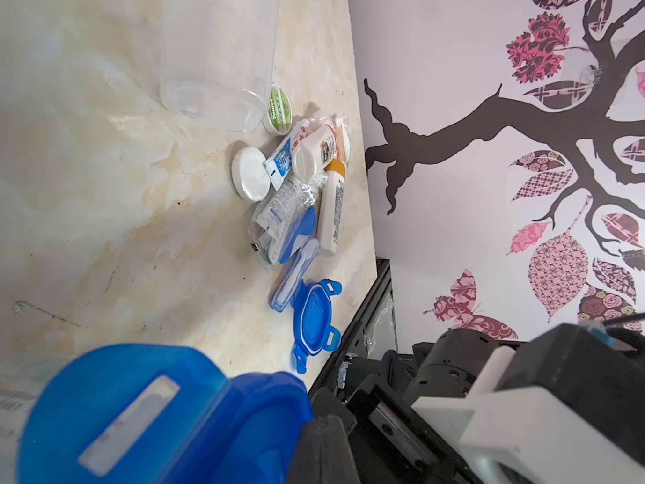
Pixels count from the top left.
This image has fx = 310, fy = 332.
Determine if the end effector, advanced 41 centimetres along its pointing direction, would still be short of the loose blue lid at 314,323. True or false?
false

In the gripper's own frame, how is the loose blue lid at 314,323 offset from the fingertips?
left: 0.1 centimetres, down: 16.7 centimetres and forward: 27.2 centimetres

